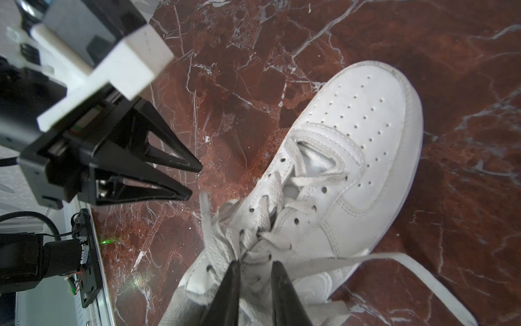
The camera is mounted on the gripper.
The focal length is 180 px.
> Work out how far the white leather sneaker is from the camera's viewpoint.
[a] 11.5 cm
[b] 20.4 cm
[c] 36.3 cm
a
